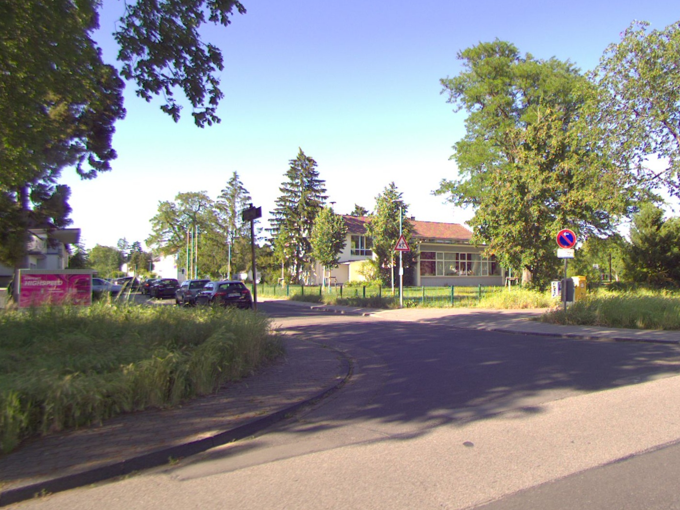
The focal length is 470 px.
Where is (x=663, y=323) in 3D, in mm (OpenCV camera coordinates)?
(8842, 1790, 12134)

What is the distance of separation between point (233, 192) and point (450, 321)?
52160 millimetres

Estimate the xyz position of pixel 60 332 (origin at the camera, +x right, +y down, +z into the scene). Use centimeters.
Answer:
(-439, 117, 798)

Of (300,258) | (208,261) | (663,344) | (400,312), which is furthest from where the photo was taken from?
(208,261)

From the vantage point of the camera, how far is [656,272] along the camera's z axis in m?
27.3

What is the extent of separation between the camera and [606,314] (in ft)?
43.1

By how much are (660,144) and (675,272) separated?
60.7 ft

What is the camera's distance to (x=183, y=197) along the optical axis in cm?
7848

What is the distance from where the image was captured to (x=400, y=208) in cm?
3115

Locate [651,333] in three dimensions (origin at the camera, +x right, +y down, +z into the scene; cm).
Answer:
(763, 184, 1091)

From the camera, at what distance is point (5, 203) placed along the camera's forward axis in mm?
17223

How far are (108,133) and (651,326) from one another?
62.8 feet

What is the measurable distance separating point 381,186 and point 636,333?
69.5 feet

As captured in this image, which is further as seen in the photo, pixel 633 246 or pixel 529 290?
pixel 633 246

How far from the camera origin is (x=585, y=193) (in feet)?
67.1

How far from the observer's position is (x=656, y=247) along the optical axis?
98.4 ft

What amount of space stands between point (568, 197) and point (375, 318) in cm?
1115

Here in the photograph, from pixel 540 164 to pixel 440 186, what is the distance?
15996mm

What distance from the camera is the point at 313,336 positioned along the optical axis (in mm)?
11985

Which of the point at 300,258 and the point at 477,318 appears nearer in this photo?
the point at 477,318

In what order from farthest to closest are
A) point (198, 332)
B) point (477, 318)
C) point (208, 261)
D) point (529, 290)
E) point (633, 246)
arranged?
1. point (208, 261)
2. point (633, 246)
3. point (529, 290)
4. point (477, 318)
5. point (198, 332)

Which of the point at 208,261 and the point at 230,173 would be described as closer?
the point at 230,173

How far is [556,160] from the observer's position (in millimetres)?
22253
